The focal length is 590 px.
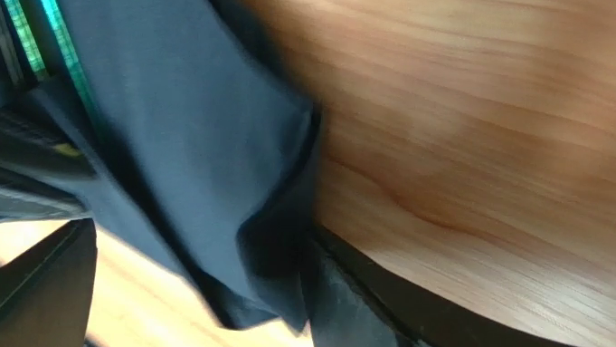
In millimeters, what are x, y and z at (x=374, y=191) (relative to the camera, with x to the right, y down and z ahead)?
(14, 4, 131)

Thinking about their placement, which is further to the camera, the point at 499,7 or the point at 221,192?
the point at 221,192

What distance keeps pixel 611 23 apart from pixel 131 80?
4.24 inches

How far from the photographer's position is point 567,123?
0.098 m

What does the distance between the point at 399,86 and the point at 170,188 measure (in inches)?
3.32

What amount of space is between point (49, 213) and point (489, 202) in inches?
5.25

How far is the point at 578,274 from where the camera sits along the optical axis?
0.116 m

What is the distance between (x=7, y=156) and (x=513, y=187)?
0.143m

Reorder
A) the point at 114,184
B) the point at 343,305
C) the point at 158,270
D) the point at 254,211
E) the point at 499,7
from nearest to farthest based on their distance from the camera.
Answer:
the point at 499,7
the point at 343,305
the point at 254,211
the point at 114,184
the point at 158,270

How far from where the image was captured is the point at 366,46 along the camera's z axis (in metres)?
0.108

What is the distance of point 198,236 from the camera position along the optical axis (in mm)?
175

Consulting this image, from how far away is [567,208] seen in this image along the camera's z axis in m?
0.108

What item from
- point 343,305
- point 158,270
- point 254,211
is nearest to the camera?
point 343,305

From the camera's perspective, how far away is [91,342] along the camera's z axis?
0.395m

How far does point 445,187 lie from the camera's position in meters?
0.120

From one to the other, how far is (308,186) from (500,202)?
1.62 inches

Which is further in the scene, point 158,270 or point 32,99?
point 158,270

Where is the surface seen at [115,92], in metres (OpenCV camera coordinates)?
(-0.054, -0.023, 0.158)

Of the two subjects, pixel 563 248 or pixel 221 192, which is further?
pixel 221 192

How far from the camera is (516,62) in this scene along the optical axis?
0.314ft

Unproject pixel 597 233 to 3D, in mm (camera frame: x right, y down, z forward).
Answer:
(48, 10, 108)

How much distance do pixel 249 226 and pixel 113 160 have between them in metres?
0.059

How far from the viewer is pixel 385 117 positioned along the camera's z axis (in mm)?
116
